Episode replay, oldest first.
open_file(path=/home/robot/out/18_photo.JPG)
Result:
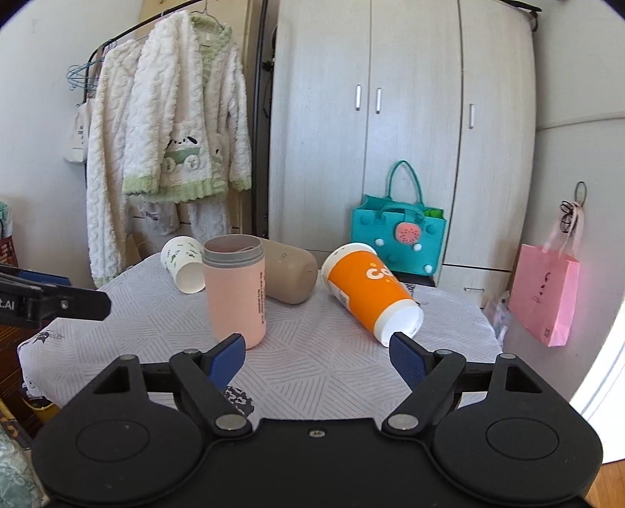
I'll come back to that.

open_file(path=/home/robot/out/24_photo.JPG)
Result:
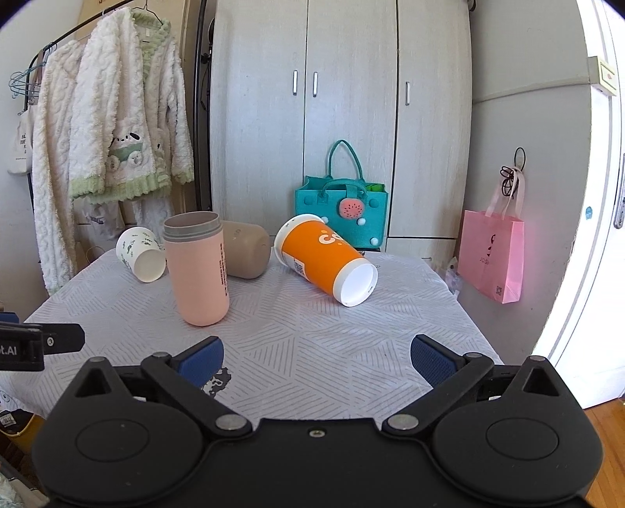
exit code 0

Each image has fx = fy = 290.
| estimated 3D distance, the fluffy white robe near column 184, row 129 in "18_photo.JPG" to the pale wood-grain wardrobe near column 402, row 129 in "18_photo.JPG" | 731mm |
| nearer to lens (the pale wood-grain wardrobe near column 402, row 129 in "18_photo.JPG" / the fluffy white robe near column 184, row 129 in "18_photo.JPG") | the fluffy white robe |
